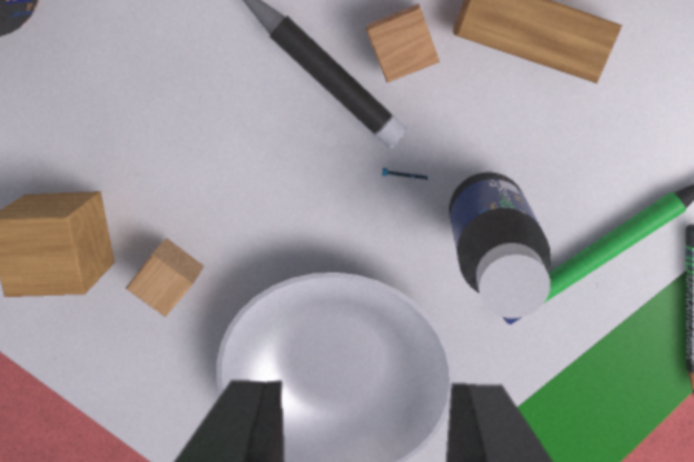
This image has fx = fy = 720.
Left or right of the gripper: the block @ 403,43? Right
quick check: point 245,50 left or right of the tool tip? Left
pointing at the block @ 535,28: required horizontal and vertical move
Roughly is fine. Right 8 cm; up 3 cm
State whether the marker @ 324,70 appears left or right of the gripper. Left
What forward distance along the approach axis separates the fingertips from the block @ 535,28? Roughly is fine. Approx. 27 cm
